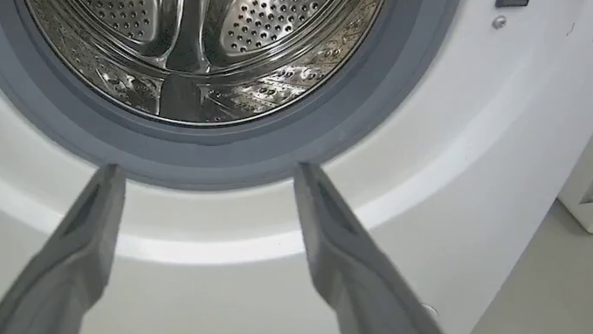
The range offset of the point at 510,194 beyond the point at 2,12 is 155 millimeters.
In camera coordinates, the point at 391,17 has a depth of 346 millimeters.
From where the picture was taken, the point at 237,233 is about 425 millimeters away.
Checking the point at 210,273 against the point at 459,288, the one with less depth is the point at 210,273.
